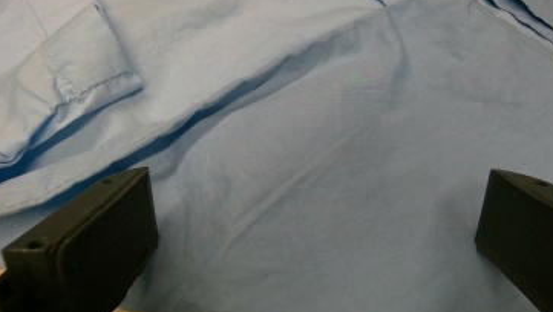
- The surface at [274, 98] — depth? Round it.
- The surface at [274, 98] sits about 19 centimeters away.
- The surface at [106, 0] — depth? Round it.
- The surface at [106, 0] sits about 26 centimeters away.
- The surface at [520, 152] — depth? Round it.
- The surface at [520, 152] sits about 17 centimeters away.
- The surface at [210, 86] — depth? Round it.
- The surface at [210, 86] sits about 21 centimeters away.
- The surface at [507, 239] — depth? Round it.
- The surface at [507, 239] sits about 9 centimeters away.
- The surface at [302, 282] — depth? Round it.
- The surface at [302, 282] sits about 14 centimeters away.
- Judging from the image, how far is the surface at [520, 152] from the surface at [302, 282]? Round it.
- About 13 centimeters.
